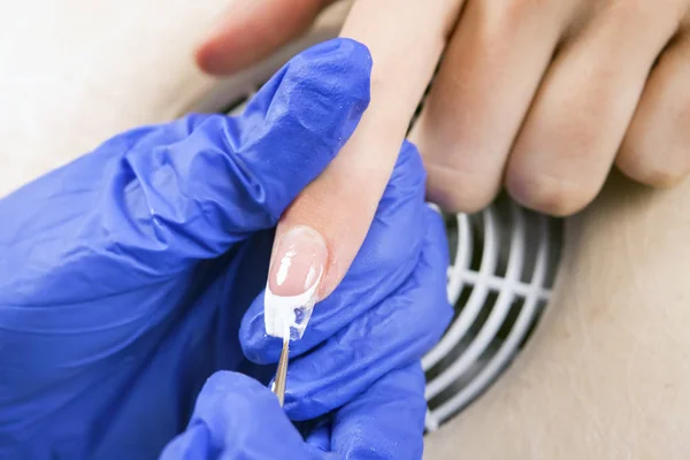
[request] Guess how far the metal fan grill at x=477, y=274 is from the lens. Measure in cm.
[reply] approximately 21.1 centimetres
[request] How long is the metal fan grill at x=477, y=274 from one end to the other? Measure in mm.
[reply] approximately 90 millimetres
